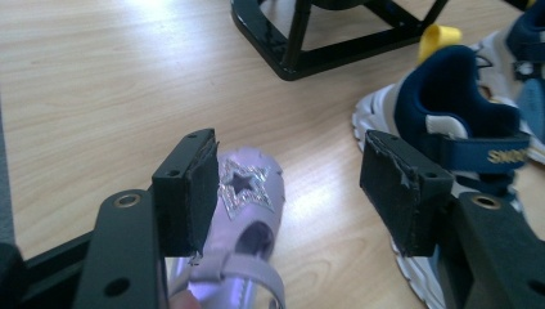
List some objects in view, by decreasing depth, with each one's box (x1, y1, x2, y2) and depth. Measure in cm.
navy and white sneaker: [472, 0, 545, 164]; 32.4 cm
black metal stand: [231, 0, 447, 81]; 30.2 cm
navy and white sneaker: [352, 45, 530, 308]; 23.8 cm
purple toddler shoe: [171, 147, 285, 309]; 16.2 cm

